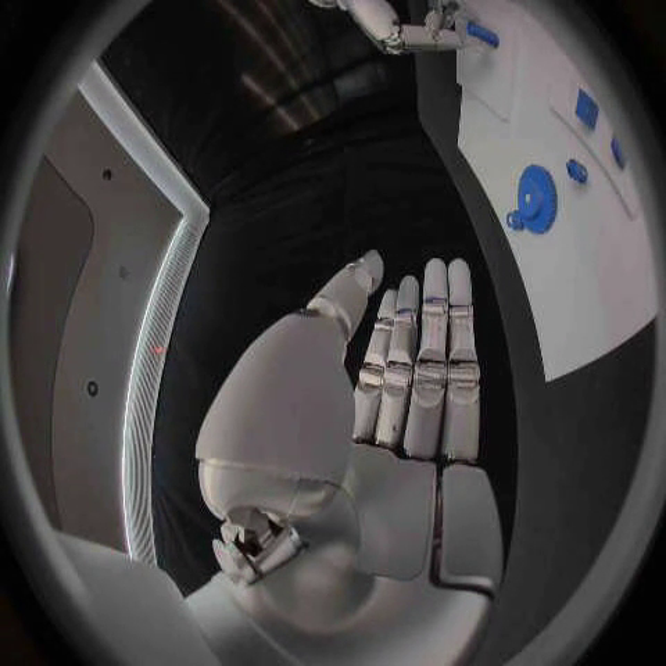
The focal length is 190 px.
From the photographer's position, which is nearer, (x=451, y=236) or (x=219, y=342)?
(x=451, y=236)

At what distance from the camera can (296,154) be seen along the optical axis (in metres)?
1.126

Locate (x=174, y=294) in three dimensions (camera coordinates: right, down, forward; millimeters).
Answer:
(-1543, -295, 1425)

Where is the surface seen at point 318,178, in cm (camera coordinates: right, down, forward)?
(-10.0, -76.9, 102.4)

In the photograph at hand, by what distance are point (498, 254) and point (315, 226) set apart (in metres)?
0.869

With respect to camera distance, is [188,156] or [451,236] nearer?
[451,236]

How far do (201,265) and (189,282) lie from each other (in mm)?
215

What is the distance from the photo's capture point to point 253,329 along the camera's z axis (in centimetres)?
94.6

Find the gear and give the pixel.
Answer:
(536,199)

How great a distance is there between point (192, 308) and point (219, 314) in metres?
0.496

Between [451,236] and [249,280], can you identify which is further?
[249,280]

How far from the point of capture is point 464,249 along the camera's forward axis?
0.601 m

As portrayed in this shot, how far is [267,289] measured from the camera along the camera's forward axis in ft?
3.187

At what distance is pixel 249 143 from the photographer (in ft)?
3.590

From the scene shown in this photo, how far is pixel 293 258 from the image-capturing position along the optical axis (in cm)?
94.0

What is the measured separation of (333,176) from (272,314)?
28.76 inches

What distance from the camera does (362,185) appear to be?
34.23 inches

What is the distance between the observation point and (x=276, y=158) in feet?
3.870
